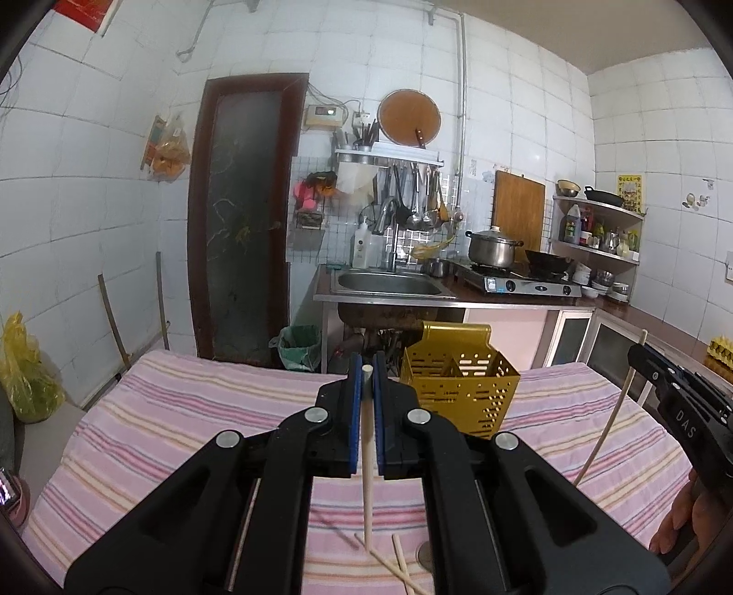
Of the point at (x=218, y=253) and the point at (x=179, y=385), the more distant from the viewpoint is the point at (x=218, y=253).
Checking the point at (x=254, y=360) against the point at (x=173, y=134), the farther from the camera turns out to be the point at (x=254, y=360).
From where the picture was taken, the point at (x=561, y=214) is about 5.4 ft away.
The point at (x=353, y=179) lies at roughly 4.3 ft from the camera.
The z-distance from the camera to the point at (x=253, y=300) is 5.3 ft.
